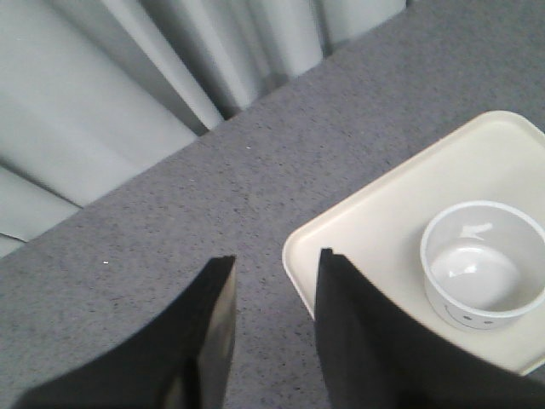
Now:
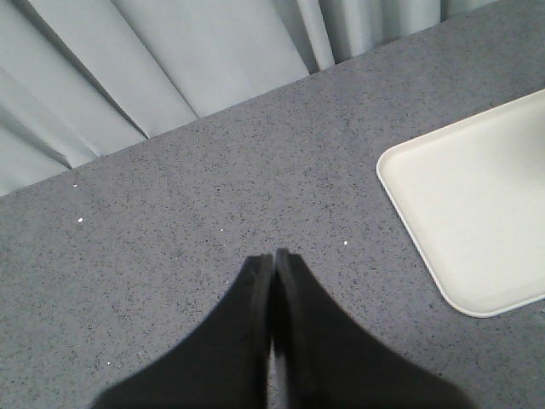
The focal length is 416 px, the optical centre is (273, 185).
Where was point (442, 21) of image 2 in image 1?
[325, 58]
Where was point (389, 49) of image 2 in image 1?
[276, 99]
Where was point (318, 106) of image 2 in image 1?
[212, 179]
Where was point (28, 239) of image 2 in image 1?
out of view
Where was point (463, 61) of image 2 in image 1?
[353, 109]
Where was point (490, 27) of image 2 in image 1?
[374, 63]
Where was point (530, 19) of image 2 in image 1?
[413, 49]
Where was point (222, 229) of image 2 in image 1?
hidden
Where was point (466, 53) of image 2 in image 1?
[354, 98]
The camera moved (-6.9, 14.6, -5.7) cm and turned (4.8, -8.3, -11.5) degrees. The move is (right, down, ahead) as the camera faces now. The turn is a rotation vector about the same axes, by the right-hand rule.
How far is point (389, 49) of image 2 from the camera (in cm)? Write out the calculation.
Match in image 1: (276, 99)
Lens distortion: small
Without the rotation = (276, 99) rotated by (-4.8, 8.3, 11.5) degrees = (350, 142)
Shift in y = 142 - 49 = 93 px
Pixels from centre = 142 - 185 = -43 px
Depth = (focal length * move down - pixels from centre * move ahead) / shift = (416 * 14.6 - (-43) * (-5.7)) / 93 = (6073.6 - 245.1) / 93 = 5828.5 / 93 = 62.7 cm
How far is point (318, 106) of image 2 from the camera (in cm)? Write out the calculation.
Match in image 1: (212, 179)
Lens distortion: small
Without the rotation = (212, 179) rotated by (-4.8, 8.3, 11.5) degrees = (271, 208)
Shift in y = 208 - 106 = 102 px
Pixels from centre = 208 - 185 = 23 px
Depth = (focal length * move down - pixels from centre * move ahead) / shift = (416 * 14.6 - 23 * (-5.7)) / 102 = (6073.6 - (-131.1)) / 102 = 6204.7 / 102 = 60.8 cm
